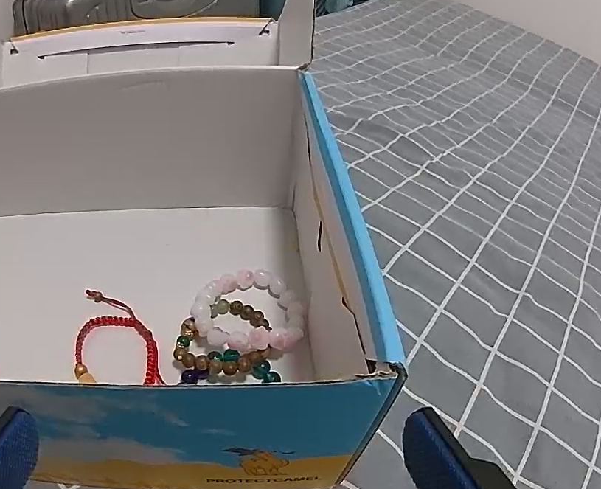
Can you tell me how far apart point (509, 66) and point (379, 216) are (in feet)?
2.26

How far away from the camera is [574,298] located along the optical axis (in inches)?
13.62

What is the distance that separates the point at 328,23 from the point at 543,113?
476 millimetres

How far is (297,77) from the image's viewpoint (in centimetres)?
29.6

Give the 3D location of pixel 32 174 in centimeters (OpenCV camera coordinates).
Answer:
(-21.0, -6.1, 31.4)

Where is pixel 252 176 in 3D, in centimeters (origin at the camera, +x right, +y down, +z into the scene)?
(-3.6, -5.2, 34.7)

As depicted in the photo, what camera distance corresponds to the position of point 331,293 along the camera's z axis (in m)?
0.22

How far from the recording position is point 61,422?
135mm

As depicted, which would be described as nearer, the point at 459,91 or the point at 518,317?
the point at 518,317

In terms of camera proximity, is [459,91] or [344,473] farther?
[459,91]

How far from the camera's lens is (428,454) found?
9.4 cm

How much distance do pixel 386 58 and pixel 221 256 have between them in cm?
61.4

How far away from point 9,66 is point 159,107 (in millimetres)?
328

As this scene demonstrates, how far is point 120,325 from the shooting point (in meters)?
0.27

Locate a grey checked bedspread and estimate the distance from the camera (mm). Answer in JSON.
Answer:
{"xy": [544, 249], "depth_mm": 396}

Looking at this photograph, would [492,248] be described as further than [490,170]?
No

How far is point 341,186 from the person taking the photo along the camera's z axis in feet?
0.65

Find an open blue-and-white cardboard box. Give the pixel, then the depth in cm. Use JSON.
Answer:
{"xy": [139, 435], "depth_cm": 14.5}

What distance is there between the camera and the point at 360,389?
0.14 meters

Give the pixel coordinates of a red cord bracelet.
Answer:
(109,341)
